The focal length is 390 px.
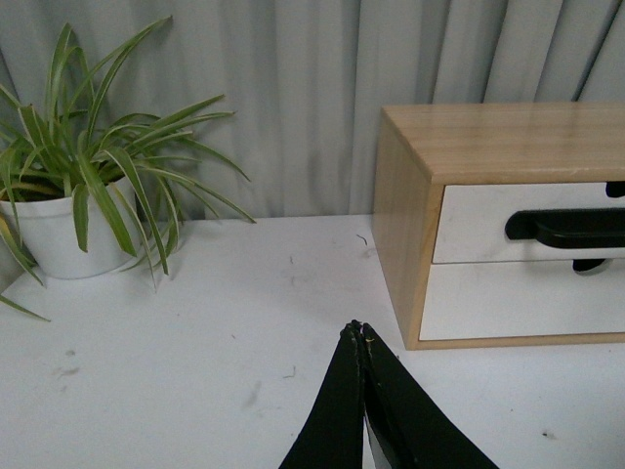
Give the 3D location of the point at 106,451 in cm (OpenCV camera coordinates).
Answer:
(-17.6, 18.1, 33.0)

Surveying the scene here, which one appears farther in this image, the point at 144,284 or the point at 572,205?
the point at 144,284

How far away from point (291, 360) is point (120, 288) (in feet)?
0.873

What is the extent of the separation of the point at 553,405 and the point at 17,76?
0.752 meters

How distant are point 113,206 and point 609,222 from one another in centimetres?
50.6

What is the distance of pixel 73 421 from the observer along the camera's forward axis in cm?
35.5

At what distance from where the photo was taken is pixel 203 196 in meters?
0.652

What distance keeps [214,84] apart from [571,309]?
1.731 ft

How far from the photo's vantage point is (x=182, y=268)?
55.9cm

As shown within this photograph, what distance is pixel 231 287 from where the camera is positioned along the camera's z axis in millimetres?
521

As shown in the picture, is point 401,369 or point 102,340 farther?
point 102,340

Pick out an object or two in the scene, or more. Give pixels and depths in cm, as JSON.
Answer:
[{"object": "potted plant", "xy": [67, 230], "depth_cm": 48.7}]

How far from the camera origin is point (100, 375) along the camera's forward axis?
1.308ft

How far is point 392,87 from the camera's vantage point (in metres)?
0.562

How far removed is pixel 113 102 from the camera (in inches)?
22.21

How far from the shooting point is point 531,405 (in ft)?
1.184

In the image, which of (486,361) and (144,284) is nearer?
(486,361)

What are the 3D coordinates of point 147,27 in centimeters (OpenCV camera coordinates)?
(-22.3, -28.7, 52.4)
